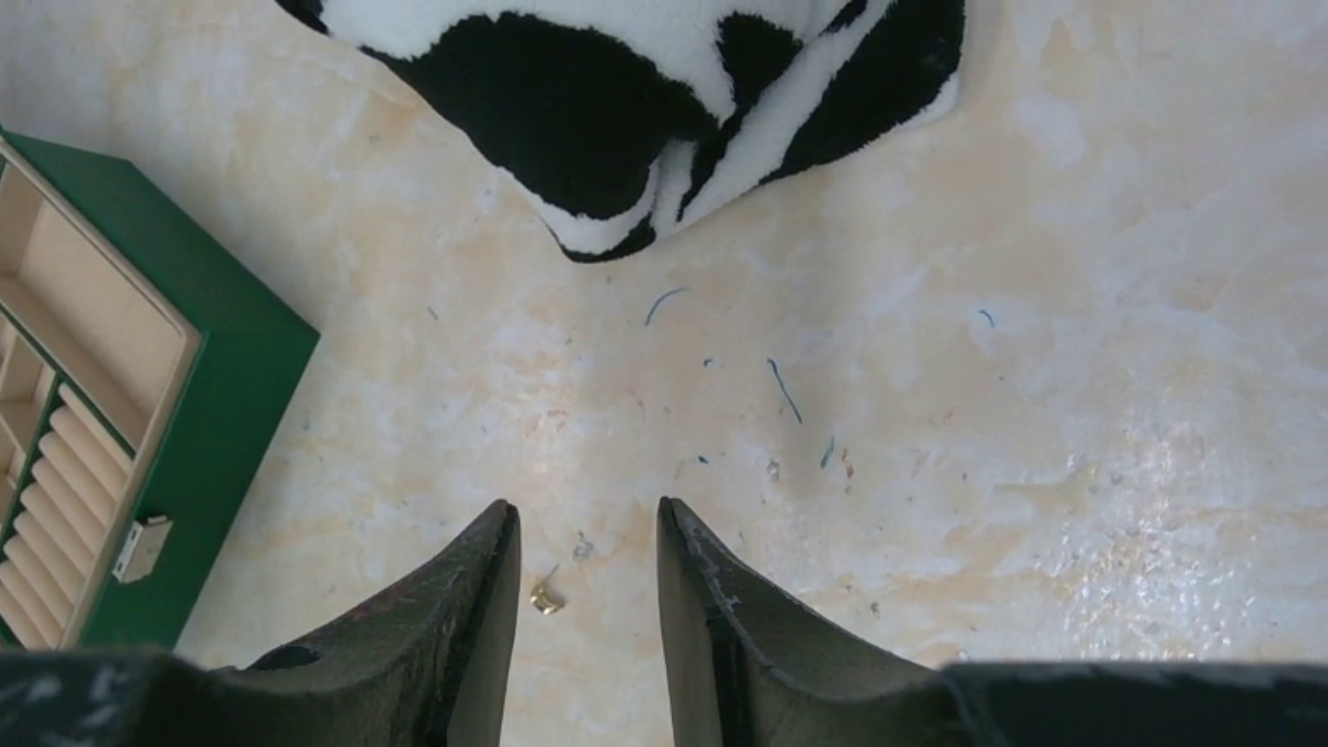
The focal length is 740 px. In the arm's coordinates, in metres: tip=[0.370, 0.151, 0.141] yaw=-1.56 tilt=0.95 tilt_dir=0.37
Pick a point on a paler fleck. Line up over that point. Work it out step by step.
Paler fleck: pixel (582, 547)
Where the gripper would land: (746, 470)
Gap right in the picture ≈ -0.066 m
Gap up in the picture ≈ -0.032 m
Picture right, in the arm's axes = (cos(yaw), sin(yaw)) = (cos(-1.56), sin(-1.56)) = (0.011, -1.000)
Picture up, in the arm's axes = (-sin(yaw), cos(yaw)) = (1.000, 0.011)
Move = gap right * picture right + gap up * picture up = -0.066 * (0.011, -1.000) + (-0.032) * (1.000, 0.011) = (-0.033, 0.066) m
Target = tip + move = (0.370, 0.151) + (-0.033, 0.066) = (0.337, 0.217) m
Length of the move = sqrt((-0.033)^2 + 0.066^2) = 0.074 m
Lined up already (within 0.02 m)? 0.074 >= 0.02, so no
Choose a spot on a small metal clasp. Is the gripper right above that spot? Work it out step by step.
Small metal clasp: pixel (141, 548)
Where the gripper would land: (746, 470)
Gap right in the picture ≈ -0.263 m
Gap up in the picture ≈ -0.042 m
Picture right, in the arm's axes = (cos(yaw), sin(yaw)) = (cos(-1.56), sin(-1.56)) = (0.011, -1.000)
Picture up, in the arm's axes = (-sin(yaw), cos(yaw)) = (1.000, 0.011)
Move = gap right * picture right + gap up * picture up = -0.263 * (0.011, -1.000) + (-0.042) * (1.000, 0.011) = (-0.045, 0.263) m
Target = tip + move = (0.370, 0.151) + (-0.045, 0.263) = (0.325, 0.414) m
Length of the move = sqrt((-0.045)^2 + 0.263^2) = 0.267 m
Lined up (within 0.02 m)? 0.267 >= 0.02, so no
